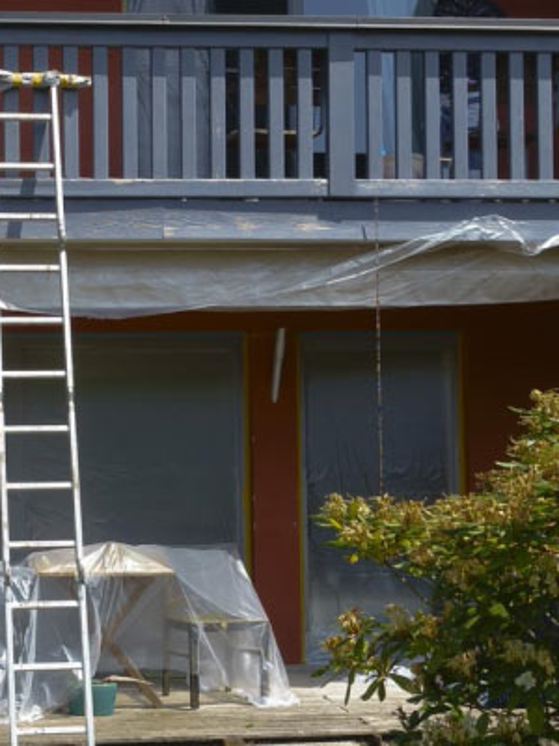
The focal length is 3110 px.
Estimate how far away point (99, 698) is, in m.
15.203
